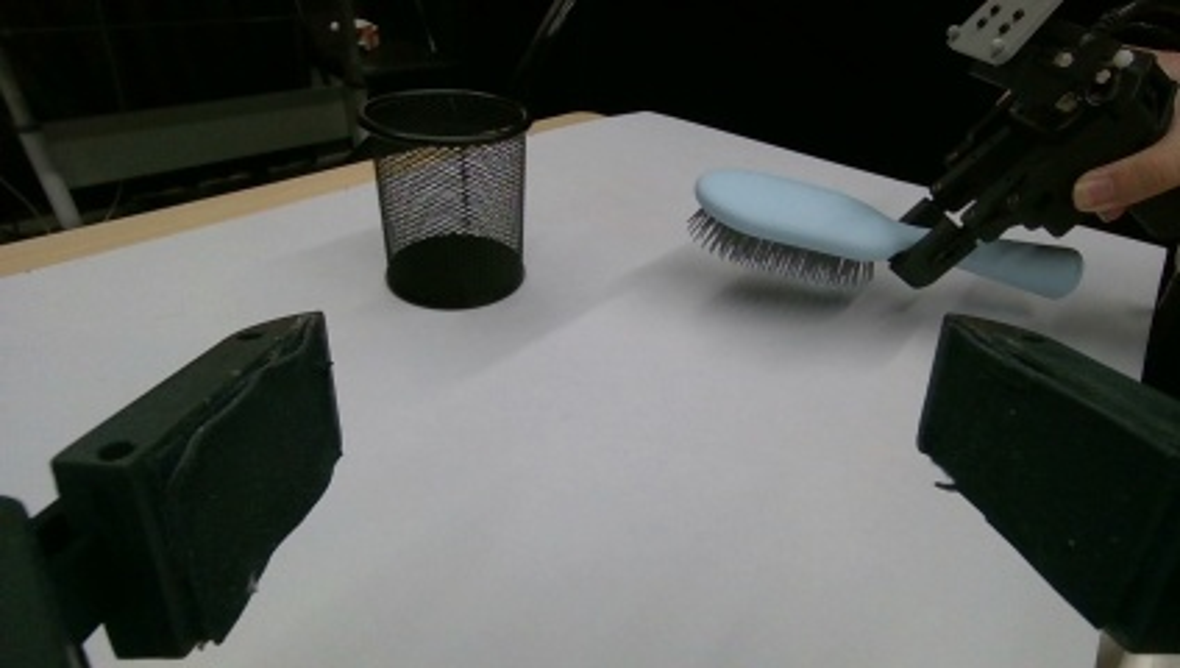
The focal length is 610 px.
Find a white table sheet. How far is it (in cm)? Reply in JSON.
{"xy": [633, 494], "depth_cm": 24.0}
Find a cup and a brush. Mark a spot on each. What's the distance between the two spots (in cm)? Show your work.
Cup: pixel (452, 221), depth ≈ 31.1 cm
Brush: pixel (783, 226), depth ≈ 32.6 cm
Gap across the image ≈ 17.5 cm
Depth gap = 32.6 - 31.1 = 1.5 cm
Straight-line distance = √(gap across the image² + depth gap²) = √(17.5² + 1.5²) = 17.6 cm
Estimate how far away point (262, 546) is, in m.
0.07
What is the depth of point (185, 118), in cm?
148.2
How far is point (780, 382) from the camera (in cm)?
30.6
